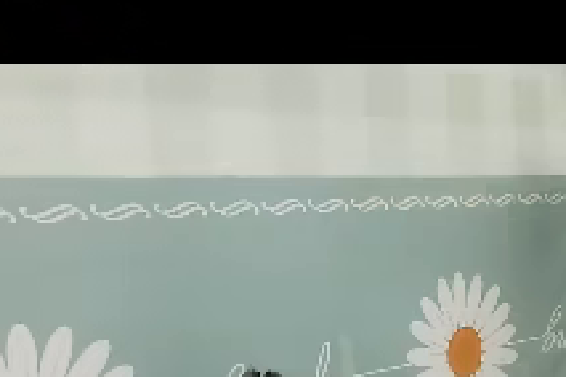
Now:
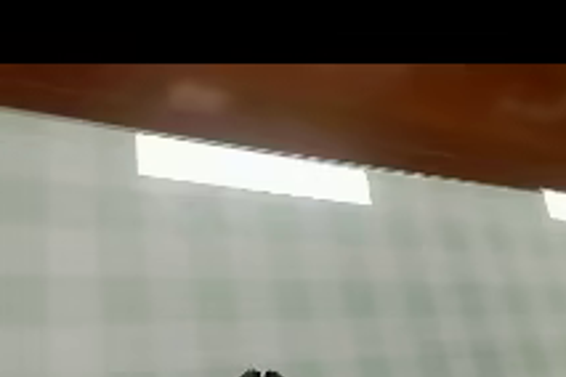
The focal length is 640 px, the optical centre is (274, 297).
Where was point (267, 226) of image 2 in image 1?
out of view
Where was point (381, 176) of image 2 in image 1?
out of view
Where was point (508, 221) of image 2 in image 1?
out of view
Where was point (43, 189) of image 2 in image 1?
out of view
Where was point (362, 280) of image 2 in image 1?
out of view
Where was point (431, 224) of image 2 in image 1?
out of view
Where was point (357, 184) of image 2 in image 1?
out of view
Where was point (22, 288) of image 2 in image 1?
out of view
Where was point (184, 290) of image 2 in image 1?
out of view
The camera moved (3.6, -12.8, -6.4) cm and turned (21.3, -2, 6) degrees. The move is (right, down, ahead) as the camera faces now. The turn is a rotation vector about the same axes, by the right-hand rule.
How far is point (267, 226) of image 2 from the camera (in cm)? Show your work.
In image 1: out of view, so can't triangulate
Estimated depth ≈ 58.2 cm
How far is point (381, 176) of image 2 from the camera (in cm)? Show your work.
In image 1: out of view, so can't triangulate
Estimated depth ≈ 68.0 cm
